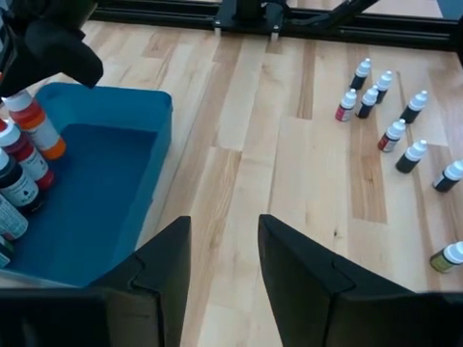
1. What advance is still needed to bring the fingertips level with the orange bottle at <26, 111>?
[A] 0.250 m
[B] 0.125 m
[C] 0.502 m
A
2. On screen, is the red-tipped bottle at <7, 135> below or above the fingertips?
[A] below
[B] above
B
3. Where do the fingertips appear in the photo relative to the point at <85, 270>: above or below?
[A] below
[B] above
B
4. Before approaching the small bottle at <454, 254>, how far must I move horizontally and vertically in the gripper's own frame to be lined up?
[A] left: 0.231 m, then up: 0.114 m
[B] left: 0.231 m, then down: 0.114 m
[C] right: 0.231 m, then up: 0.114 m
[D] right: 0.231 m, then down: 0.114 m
D
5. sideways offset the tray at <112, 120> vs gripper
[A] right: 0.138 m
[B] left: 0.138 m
B
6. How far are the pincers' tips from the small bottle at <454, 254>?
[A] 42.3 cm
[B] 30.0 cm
B
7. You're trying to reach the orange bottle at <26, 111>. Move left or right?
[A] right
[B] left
B
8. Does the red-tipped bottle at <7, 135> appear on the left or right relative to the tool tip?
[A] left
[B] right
A
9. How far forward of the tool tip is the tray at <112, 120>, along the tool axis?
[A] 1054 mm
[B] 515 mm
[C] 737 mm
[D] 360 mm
D
